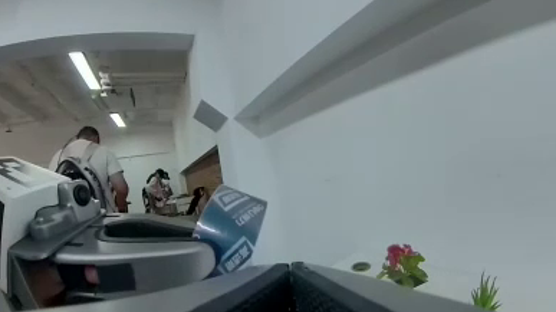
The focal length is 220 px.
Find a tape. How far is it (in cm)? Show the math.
Location: (230, 226)
Opposite edges: (196, 220), (255, 245)
Size in pixels = √((255 - 196)² + (245 - 220)²) = 64 px
Real size ≈ 4.5 cm
Distance from the camera = focal length · real size / size in pixels = 220 · 4.5 / 64 = 15.5 cm
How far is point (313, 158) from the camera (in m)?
0.92
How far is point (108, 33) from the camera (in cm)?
99.0
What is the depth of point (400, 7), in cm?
43.5
